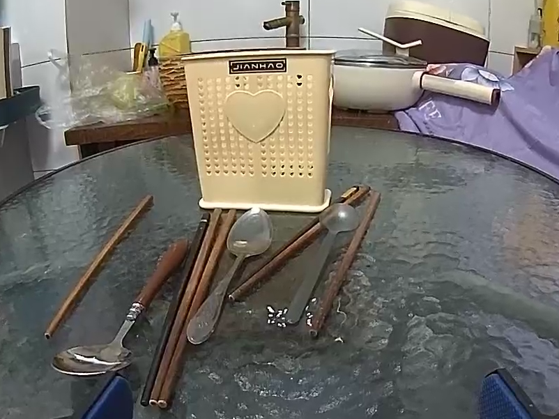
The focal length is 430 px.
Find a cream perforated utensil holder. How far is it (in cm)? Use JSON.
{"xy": [258, 106], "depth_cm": 37.9}
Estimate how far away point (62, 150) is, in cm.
99.6
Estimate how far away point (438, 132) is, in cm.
87.5
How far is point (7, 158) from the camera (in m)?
0.885
